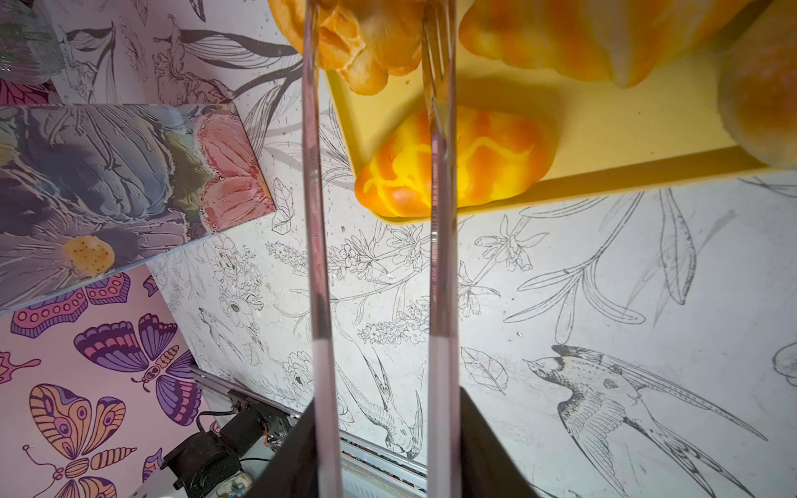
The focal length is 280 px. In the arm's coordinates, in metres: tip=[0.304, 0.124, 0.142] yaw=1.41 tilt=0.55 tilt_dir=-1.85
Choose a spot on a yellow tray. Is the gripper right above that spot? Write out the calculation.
Yellow tray: at (603, 129)
Going straight down, the gripper lands at: (491, 252)
Gap right in the picture ≈ 0.047 m
Gap up in the picture ≈ 0.079 m
Picture right, in the arm's axes = (cos(yaw), sin(yaw)) = (cos(1.41), sin(1.41)) = (0.160, 0.987)
Picture up, in the arm's axes = (-sin(yaw), cos(yaw)) = (-0.987, 0.160)
Move = gap right · picture right + gap up · picture up = 0.047 · (0.160, 0.987) + 0.079 · (-0.987, 0.160) = (-0.070, 0.059) m
New position = tip + move = (0.304, 0.124) + (-0.070, 0.059) = (0.234, 0.183) m
Distance to move = √((-0.070)² + 0.059²) = 0.092 m
Lined up (within 0.02 m)? 0.092 ≥ 0.02, so no
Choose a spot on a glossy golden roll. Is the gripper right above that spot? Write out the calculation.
Glossy golden roll: at (366, 43)
Going straight down, the gripper lands at: (491, 252)
Gap right in the picture ≈ -0.053 m
Gap up in the picture ≈ 0.112 m
Picture right, in the arm's axes = (cos(yaw), sin(yaw)) = (cos(1.41), sin(1.41)) = (0.160, 0.987)
Picture up, in the arm's axes = (-sin(yaw), cos(yaw)) = (-0.987, 0.160)
Move = gap right · picture right + gap up · picture up = -0.053 · (0.160, 0.987) + 0.112 · (-0.987, 0.160) = (-0.119, -0.034) m
New position = tip + move = (0.304, 0.124) + (-0.119, -0.034) = (0.185, 0.090) m
Distance to move = √((-0.119)² + (-0.034)²) = 0.124 m
Lined up (within 0.02 m)? 0.124 ≥ 0.02, so no
